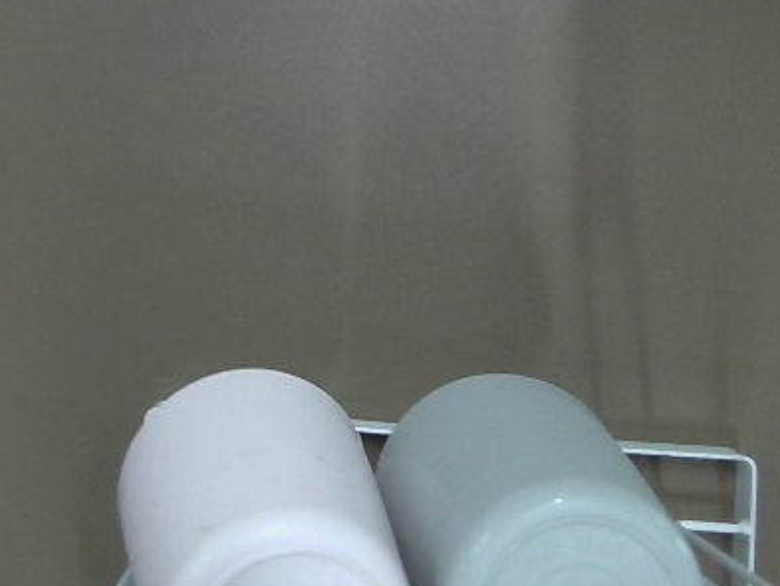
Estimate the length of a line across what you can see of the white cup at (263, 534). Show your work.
Actual size ≈ 6.2 cm
Edge pixels: (132, 566), (381, 506)
Size in the image = √((381 − 132)² + (566 − 506)²) = 256 px
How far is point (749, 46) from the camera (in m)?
0.358
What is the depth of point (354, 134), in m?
0.360
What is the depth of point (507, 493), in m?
0.201
